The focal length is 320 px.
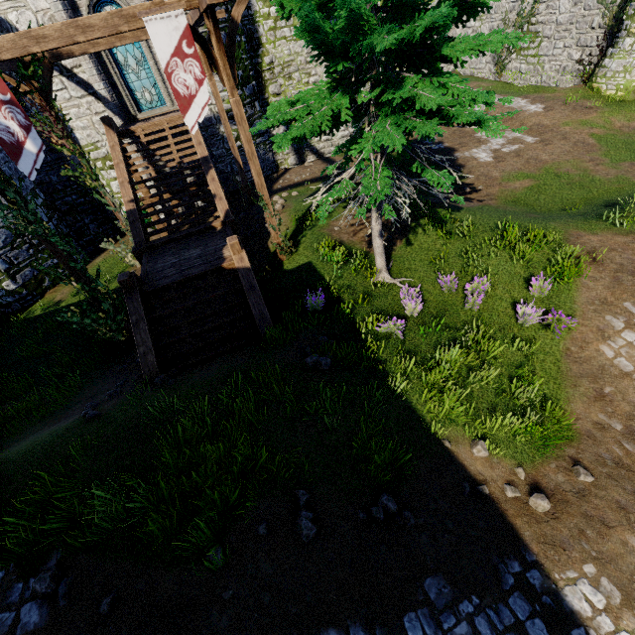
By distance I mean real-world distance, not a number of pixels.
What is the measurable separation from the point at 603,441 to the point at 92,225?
73.9 ft

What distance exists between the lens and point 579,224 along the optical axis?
9.91 meters

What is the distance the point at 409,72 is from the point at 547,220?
7234 mm

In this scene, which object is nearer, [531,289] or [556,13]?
[531,289]

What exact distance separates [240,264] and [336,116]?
436 centimetres

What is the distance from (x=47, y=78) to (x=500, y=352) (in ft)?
54.3

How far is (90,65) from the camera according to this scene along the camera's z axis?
12984mm

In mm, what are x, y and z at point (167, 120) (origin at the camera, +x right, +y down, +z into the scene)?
(-6036, -7909, 12750)

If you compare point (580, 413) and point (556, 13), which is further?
point (556, 13)

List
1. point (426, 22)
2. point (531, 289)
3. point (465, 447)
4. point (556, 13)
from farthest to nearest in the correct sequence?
point (556, 13), point (531, 289), point (465, 447), point (426, 22)

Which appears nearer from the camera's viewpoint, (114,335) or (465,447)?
(465,447)

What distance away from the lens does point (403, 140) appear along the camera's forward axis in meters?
5.52

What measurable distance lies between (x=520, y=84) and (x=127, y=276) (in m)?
30.2

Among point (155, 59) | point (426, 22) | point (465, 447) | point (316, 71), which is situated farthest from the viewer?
point (316, 71)

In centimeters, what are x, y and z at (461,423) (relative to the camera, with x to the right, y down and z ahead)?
(282, 206, 619)

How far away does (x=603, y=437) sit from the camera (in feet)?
20.0

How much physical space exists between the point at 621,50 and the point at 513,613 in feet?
84.8

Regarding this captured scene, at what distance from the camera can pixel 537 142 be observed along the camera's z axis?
16297 millimetres

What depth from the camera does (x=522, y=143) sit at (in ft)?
54.3

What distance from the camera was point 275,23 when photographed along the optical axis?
17062 mm

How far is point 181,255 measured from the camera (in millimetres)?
10000

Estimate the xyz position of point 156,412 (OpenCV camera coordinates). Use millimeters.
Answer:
(-3134, 1842, 6172)

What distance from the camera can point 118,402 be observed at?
7.01m
